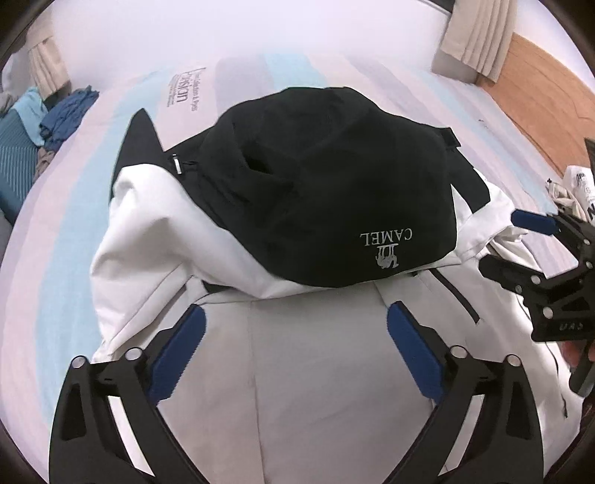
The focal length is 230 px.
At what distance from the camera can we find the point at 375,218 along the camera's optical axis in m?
0.151

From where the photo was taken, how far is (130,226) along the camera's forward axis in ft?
0.361

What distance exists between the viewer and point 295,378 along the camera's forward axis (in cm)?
13.7

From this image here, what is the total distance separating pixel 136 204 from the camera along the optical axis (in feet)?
0.364

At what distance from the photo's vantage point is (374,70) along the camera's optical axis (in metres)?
0.578

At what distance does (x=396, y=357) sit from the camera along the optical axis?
0.146 metres

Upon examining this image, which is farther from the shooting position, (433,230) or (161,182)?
(433,230)

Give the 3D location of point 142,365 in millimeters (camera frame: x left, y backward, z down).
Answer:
(53, -58, 41)

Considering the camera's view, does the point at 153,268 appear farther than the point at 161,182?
Yes

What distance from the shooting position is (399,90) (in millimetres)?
513

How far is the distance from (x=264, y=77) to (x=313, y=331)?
572 mm

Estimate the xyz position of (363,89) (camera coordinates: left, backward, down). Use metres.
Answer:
(-0.176, -0.471, -0.402)

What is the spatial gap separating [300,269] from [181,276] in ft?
0.308

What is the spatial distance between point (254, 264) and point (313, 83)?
1.677 ft

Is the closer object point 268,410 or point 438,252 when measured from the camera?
point 268,410

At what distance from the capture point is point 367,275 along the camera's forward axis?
0.527ft

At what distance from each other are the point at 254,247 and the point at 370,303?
0.100 meters

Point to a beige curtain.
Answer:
(475, 33)
